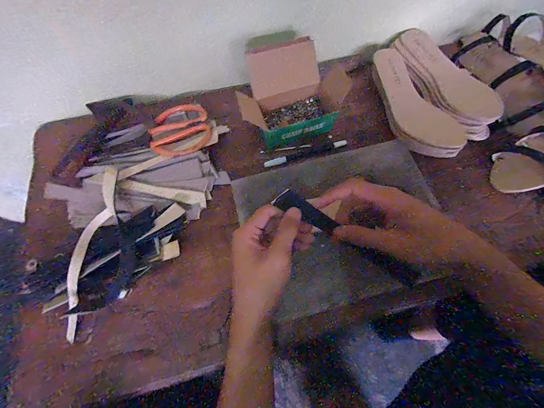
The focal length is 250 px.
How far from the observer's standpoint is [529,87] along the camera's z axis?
378 mm

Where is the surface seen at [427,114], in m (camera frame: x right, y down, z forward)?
(0.267, -0.153, 0.425)

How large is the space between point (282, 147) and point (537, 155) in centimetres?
37.8

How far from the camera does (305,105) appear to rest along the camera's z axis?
1.434ft

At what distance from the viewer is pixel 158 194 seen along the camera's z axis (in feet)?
1.220

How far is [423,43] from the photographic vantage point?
1.469 feet

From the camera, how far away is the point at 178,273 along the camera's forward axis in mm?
343

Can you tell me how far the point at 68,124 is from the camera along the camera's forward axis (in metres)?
0.421

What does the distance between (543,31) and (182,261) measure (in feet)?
2.204

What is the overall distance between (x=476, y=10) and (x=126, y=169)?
0.699 metres

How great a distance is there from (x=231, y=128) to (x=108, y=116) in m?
0.219

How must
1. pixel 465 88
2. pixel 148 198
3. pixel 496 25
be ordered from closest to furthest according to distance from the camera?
pixel 148 198, pixel 465 88, pixel 496 25

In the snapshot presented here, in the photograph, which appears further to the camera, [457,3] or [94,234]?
[457,3]

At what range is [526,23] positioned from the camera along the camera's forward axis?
416 millimetres

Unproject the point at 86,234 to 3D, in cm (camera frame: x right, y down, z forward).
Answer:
(-24.7, 4.1, 33.1)

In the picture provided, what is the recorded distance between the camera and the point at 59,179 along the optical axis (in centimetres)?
37.9

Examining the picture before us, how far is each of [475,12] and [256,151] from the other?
51.0 cm

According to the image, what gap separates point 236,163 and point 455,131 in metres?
0.363

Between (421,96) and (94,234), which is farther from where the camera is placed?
(421,96)

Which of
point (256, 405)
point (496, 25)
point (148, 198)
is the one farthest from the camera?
point (496, 25)

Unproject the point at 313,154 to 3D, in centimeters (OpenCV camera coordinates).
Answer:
(7.1, -8.5, 42.3)

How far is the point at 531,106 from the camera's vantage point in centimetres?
38.2

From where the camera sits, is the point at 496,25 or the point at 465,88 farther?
the point at 496,25
